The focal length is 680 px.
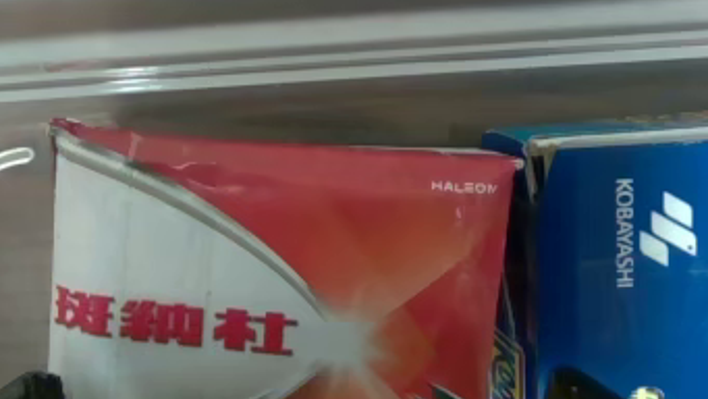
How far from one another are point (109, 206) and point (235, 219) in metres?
0.02

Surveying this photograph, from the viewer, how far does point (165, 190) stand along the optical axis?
0.300 ft

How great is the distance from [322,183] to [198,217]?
0.02m

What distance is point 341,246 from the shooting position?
94mm

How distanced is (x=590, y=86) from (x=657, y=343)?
5.3cm

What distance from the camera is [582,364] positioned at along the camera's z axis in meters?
0.11

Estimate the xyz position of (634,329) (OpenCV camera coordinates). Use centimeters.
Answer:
(4.2, 1.9, 10.7)

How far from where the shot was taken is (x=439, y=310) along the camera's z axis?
3.78 inches

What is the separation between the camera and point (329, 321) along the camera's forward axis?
0.310ft

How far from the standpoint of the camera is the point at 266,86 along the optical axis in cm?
13.1

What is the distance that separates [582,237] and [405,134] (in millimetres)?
43

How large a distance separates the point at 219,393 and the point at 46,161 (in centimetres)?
6.4

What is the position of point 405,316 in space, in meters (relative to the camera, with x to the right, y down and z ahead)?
(0.007, 0.016, 0.096)

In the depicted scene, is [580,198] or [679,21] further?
[679,21]

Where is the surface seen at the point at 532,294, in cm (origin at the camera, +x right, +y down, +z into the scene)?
(2.6, 1.4, 10.5)

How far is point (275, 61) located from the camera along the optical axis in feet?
0.43

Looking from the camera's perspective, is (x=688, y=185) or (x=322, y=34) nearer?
(x=688, y=185)

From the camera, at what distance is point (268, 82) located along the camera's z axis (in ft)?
0.43

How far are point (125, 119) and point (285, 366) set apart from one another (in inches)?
2.47

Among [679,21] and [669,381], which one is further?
[679,21]

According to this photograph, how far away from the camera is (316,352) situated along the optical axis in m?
0.10
